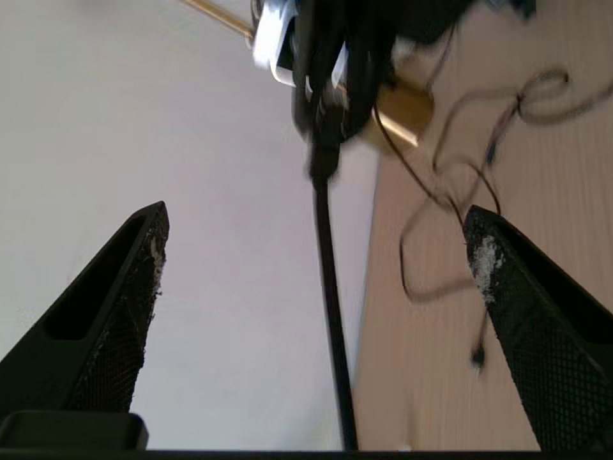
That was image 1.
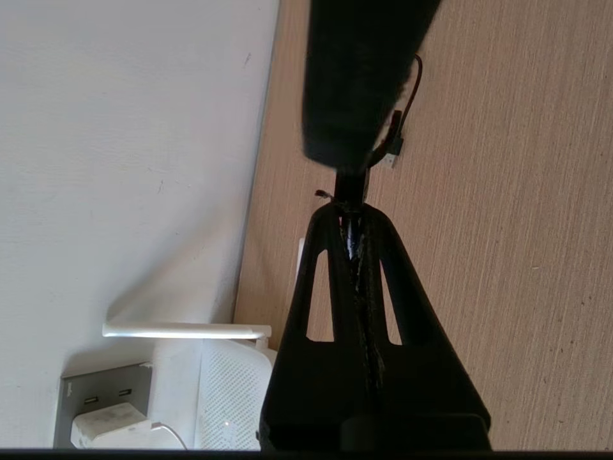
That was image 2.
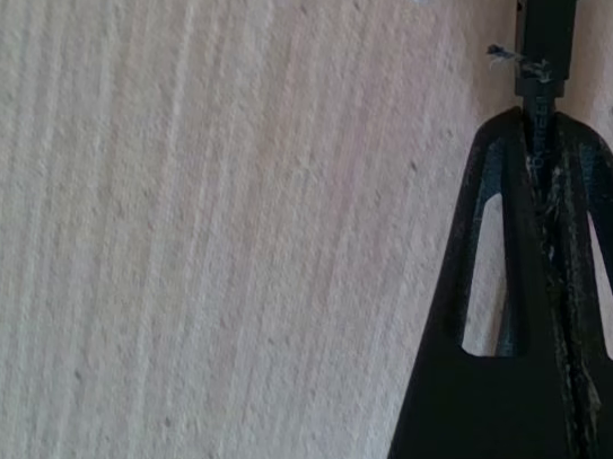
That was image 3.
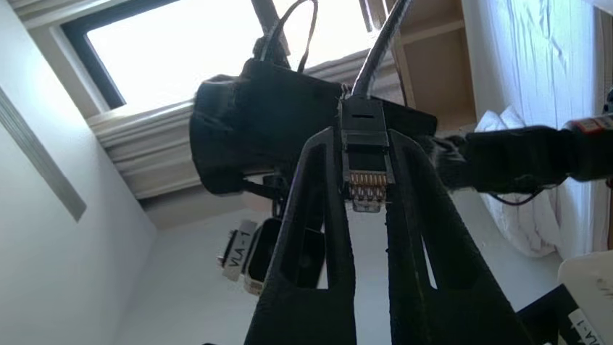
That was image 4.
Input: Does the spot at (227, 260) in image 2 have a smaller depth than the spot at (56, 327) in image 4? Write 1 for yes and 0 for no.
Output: 1
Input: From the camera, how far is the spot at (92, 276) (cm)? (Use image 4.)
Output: 239
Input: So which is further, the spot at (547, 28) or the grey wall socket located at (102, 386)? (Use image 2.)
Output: grey wall socket located at (102, 386)
